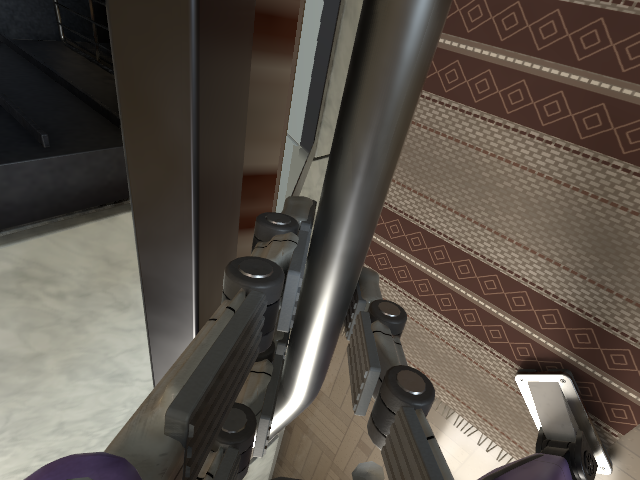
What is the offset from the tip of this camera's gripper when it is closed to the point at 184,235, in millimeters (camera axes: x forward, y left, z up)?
(-37, 45, 28)

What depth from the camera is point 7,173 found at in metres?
0.313

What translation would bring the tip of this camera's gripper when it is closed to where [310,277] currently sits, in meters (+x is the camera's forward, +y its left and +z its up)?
(-0.014, 0.005, 0.012)

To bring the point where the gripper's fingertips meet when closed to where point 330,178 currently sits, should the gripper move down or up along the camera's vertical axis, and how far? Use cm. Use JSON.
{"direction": "up", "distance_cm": 4.6}

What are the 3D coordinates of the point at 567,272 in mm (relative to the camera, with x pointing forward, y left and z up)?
(615, -421, -55)

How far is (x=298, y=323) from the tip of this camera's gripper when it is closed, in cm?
1.4

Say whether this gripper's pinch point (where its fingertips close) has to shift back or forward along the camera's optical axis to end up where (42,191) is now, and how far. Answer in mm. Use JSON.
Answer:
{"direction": "forward", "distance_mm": 189}

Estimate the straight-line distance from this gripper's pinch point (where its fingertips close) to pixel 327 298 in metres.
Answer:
0.015

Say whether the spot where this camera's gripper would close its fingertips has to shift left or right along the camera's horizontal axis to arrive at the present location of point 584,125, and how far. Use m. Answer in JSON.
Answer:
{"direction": "right", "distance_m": 0.390}

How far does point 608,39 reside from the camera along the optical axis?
488 mm

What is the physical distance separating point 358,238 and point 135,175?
0.071 m

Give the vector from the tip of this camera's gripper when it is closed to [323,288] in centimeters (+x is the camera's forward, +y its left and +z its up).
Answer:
(-1.6, 0.0, 0.8)

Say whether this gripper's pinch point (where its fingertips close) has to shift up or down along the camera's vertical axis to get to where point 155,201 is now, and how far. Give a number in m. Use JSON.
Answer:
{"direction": "up", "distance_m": 0.038}

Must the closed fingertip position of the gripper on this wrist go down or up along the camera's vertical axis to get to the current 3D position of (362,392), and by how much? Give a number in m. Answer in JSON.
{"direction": "down", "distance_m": 0.021}

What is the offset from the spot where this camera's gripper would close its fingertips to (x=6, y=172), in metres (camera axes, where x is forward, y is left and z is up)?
(0.160, 0.272, 0.084)

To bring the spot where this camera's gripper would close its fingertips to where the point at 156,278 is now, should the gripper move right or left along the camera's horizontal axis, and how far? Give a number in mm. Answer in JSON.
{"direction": "left", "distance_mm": 59}

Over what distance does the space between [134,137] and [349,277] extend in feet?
0.269

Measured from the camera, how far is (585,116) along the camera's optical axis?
53.0 centimetres

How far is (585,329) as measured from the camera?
626 millimetres

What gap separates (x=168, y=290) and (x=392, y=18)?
11.0cm
